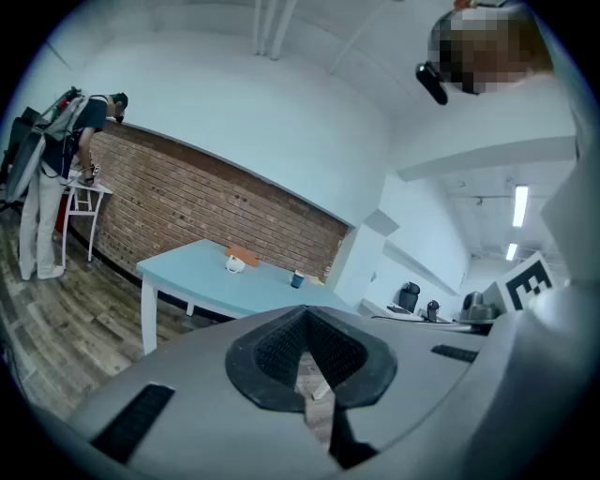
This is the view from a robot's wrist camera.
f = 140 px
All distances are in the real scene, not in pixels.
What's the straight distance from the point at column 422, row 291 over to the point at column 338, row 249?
7.1 feet

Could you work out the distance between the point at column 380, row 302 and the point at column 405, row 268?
2.2 feet

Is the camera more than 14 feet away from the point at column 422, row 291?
No

